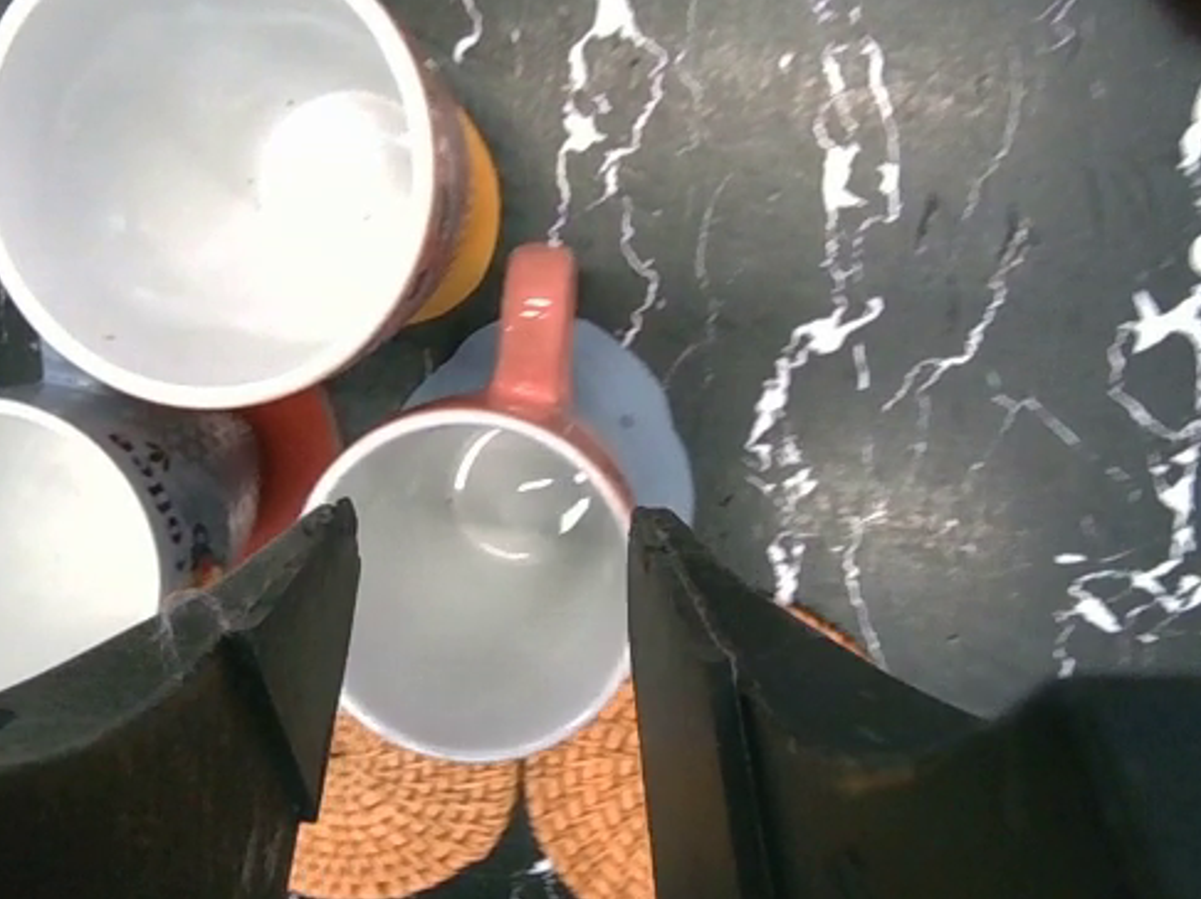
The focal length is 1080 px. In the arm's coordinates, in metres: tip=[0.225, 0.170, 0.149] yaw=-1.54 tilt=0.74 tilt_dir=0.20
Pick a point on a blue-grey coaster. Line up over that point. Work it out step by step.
Blue-grey coaster: at (633, 421)
Where the gripper would land: (583, 400)
Gap right in the picture ≈ 0.014 m
Gap up in the picture ≈ -0.005 m
Picture right, in the arm's axes = (cos(yaw), sin(yaw)) = (cos(-1.54), sin(-1.54)) = (0.031, -1.000)
Picture up, in the arm's axes = (-sin(yaw), cos(yaw)) = (1.000, 0.031)
Move = gap right × picture right + gap up × picture up = 0.014 × (0.031, -1.000) + (-0.005) × (1.000, 0.031) = (-0.005, -0.014) m
New position = tip + move = (0.225, 0.170) + (-0.005, -0.014) = (0.220, 0.156) m
Distance to move = √((-0.005)² + (-0.014)²) = 0.015 m
Lined up before the move (within 0.02 m)? 0.015 < 0.02, so yes
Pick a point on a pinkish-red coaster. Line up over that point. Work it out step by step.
Pinkish-red coaster: at (282, 450)
Where the gripper would land: (583, 400)
Gap right in the picture ≈ -0.082 m
Gap up in the picture ≈ -0.015 m
Picture right, in the arm's axes = (cos(yaw), sin(yaw)) = (cos(-1.54), sin(-1.54)) = (0.031, -1.000)
Picture up, in the arm's axes = (-sin(yaw), cos(yaw)) = (1.000, 0.031)
Move = gap right × picture right + gap up × picture up = -0.082 × (0.031, -1.000) + (-0.015) × (1.000, 0.031) = (-0.018, 0.082) m
New position = tip + move = (0.225, 0.170) + (-0.018, 0.082) = (0.207, 0.252) m
Distance to move = √((-0.018)² + 0.082²) = 0.084 m
Lined up before the move (within 0.02 m)? 0.084 ≥ 0.02, so no
